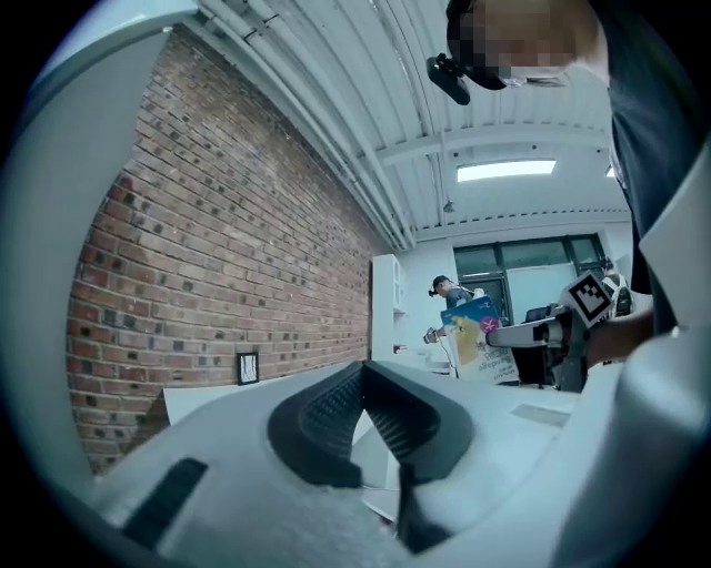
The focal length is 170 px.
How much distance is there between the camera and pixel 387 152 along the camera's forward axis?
5.165 feet

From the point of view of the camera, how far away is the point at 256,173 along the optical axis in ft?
2.556

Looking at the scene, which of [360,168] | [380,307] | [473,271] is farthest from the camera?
[473,271]

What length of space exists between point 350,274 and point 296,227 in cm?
76.5

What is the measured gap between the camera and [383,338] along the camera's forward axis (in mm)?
1795

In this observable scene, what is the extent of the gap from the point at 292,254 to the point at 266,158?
661mm

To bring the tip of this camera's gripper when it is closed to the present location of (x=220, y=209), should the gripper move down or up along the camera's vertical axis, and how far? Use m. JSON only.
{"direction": "up", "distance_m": 0.399}

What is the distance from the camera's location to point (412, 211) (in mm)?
2703

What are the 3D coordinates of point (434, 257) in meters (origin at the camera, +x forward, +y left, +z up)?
(2.974, -1.363, 0.453)

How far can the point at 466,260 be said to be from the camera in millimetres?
3028

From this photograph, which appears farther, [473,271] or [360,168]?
[473,271]

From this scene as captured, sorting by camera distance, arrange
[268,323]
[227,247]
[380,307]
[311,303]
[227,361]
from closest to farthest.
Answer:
[227,361] < [227,247] < [268,323] < [311,303] < [380,307]

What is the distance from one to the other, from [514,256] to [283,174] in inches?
153.99

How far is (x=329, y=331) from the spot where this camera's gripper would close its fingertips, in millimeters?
1258

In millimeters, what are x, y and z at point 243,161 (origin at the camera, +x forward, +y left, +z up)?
(699, 661, 677)

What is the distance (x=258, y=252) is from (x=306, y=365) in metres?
0.771

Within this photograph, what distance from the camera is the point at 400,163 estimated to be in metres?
1.818

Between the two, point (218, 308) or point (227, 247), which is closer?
point (218, 308)

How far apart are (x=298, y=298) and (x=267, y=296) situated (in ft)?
0.752

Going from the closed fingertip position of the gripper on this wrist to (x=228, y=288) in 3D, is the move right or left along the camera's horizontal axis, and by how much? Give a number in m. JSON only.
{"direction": "left", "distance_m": 0.620}

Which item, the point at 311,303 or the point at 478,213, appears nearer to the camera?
the point at 311,303

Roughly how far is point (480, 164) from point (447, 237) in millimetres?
1792

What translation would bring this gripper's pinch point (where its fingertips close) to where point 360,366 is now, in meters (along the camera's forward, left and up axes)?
(-0.007, 0.009, -0.003)

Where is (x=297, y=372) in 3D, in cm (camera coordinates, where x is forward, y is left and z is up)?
(94.1, 40.9, -57.0)

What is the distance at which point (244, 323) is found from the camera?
0.703 metres

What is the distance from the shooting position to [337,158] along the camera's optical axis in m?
1.346

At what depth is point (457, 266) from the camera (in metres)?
3.065
